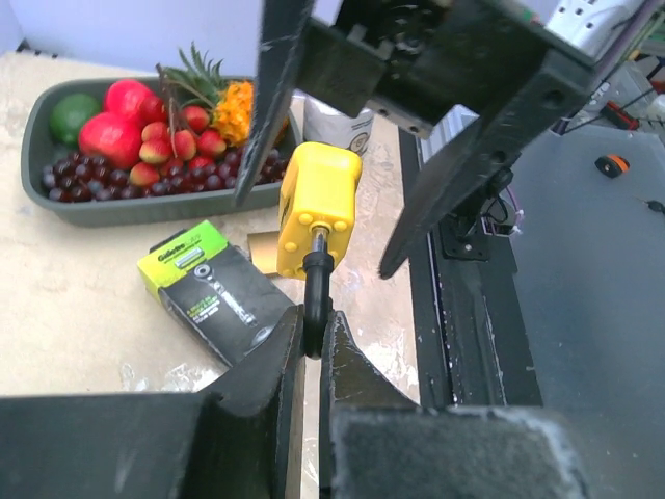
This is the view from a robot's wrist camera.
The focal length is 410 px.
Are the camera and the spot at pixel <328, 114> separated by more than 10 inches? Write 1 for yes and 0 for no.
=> 1
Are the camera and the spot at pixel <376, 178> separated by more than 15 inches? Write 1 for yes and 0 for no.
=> 1
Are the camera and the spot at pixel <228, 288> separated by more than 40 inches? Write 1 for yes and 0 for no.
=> 0
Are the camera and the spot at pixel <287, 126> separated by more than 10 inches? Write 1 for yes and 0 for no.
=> 1
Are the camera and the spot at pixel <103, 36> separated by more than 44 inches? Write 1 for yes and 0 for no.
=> 0
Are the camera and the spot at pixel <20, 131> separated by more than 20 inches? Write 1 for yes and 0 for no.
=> 1
